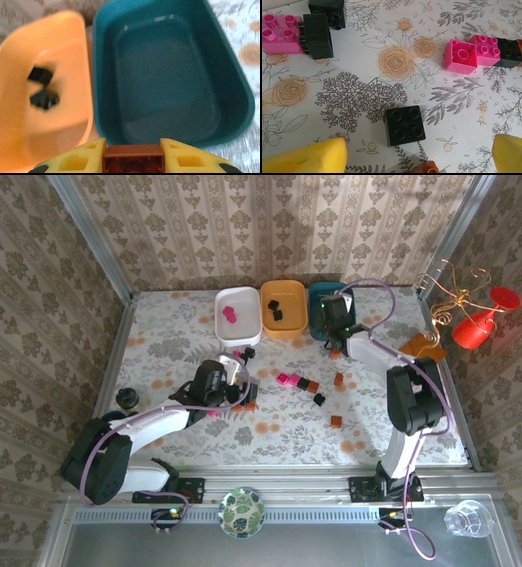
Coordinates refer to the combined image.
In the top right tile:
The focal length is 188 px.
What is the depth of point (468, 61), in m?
0.210
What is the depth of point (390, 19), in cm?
23.1
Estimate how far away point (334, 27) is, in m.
0.200
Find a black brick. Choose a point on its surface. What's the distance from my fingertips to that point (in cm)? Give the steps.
Where the fingertips would meet: pixel (419, 145), depth ≈ 9.4 cm
Black brick: pixel (405, 125), depth ≈ 16.3 cm
Ahead = object depth - fingertip depth = 16.3 - 9.4 = 6.9 cm
Right of the fingertips ≈ -1.1 cm
Down from the fingertips ≈ 0.7 cm
Straight-line distance = √(ahead² + right² + down²) = √(6.9² + (-1.1)² + 0.7²) = 7.0 cm
